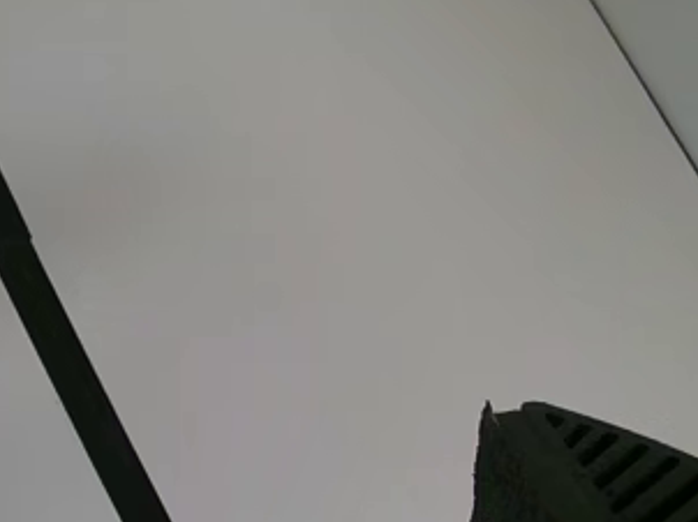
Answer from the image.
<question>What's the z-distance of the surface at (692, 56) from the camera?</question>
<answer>449 millimetres.</answer>
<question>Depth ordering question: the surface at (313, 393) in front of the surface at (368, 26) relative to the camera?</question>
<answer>Yes.</answer>
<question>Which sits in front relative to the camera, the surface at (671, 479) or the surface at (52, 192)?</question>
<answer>The surface at (671, 479).</answer>
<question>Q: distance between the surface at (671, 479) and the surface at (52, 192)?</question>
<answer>344 millimetres.</answer>
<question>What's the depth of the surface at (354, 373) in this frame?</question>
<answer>398 millimetres.</answer>
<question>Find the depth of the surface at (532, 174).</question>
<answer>450 millimetres.</answer>
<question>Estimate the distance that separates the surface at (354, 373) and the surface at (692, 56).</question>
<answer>213 millimetres.</answer>
